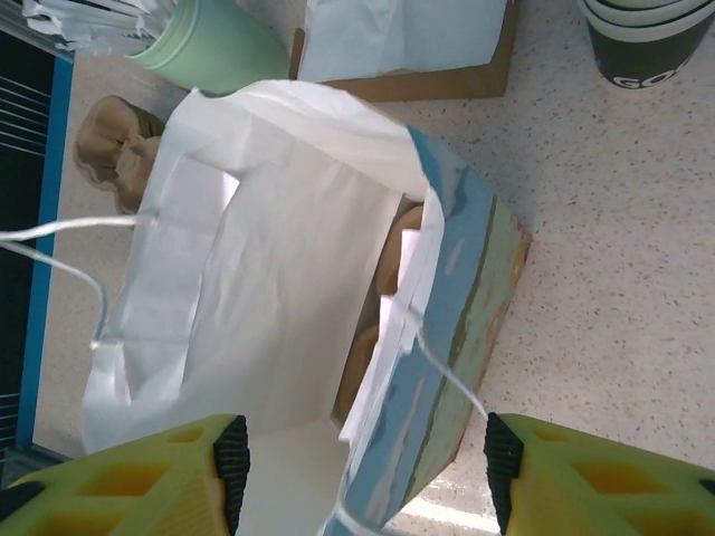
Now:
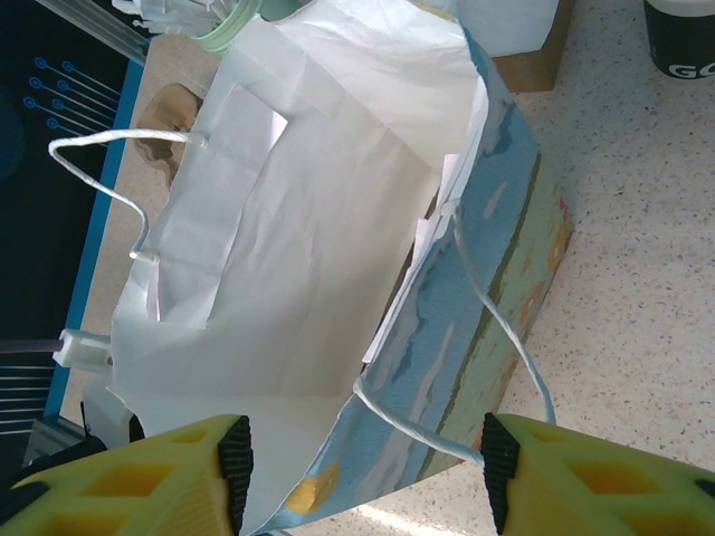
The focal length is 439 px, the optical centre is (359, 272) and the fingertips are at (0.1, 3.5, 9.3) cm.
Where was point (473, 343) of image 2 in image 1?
[443, 382]
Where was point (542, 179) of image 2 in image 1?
[499, 216]
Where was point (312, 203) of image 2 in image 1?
[273, 249]
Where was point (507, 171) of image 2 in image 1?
[465, 227]
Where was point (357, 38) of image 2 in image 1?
[304, 111]
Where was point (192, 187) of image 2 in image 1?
[147, 264]
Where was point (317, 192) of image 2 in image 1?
[277, 238]
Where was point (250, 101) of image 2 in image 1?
[198, 169]
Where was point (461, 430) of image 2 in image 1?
[438, 452]
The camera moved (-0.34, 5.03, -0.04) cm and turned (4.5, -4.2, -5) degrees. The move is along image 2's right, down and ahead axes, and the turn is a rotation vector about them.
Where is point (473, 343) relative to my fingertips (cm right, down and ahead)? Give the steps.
Match in image 1: (443, 382)
Lens distortion: small
With the camera's turn undone = (443, 382) rotated by (-4.5, 4.2, 5) degrees = (467, 430)
Parallax in y = 430 - 343 = 87 px
Pixels from centre = 430 - 272 = 158 px
Depth = (focal length * move down - pixels from centre * move ahead) / parallax = (439 * 5.03 - 158 * (-0.04)) / 87 = (2208.17 - (-6.32)) / 87 = 2214.49 / 87 = 25.5 cm
Right of the camera = (x - centre x) * depth / focal length = (473 - 359) * 25.5 / 439 = 6.6 cm
Down from the camera = (y - centre y) * depth / focal length = (343 - 272) * 25.5 / 439 = 4.1 cm
Offset = (right, down, depth) - fingertips = (6.6, 4.1, 25.5) - (0.1, 3.5, 9.3) = (6.5, 0.6, 16.2) cm
Would the fingertips close on that exact spot? no
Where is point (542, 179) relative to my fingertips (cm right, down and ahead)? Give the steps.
Match in image 1: (499, 216)
Lens distortion: small
With the camera's turn undone = (499, 216) rotated by (-4.5, 4.2, 5) degrees = (537, 264)
Parallax in y = 264 - 179 = 85 px
Pixels from centre = 264 - 272 = -8 px
Depth = (focal length * move down - pixels from centre * move ahead) / parallax = (439 * 5.03 - (-8) * (-0.04)) / 85 = (2208.17 - 0.32) / 85 = 2207.85 / 85 = 26.0 cm
Right of the camera = (x - centre x) * depth / focal length = (542 - 359) * 26.0 / 439 = 10.8 cm
Down from the camera = (y - centre y) * depth / focal length = (179 - 272) * 26.0 / 439 = -5.5 cm
Offset = (right, down, depth) - fingertips = (10.8, -5.5, 26.0) - (0.1, 3.5, 9.3) = (10.7, -9.0, 16.7) cm
Would the fingertips close on that exact spot? no
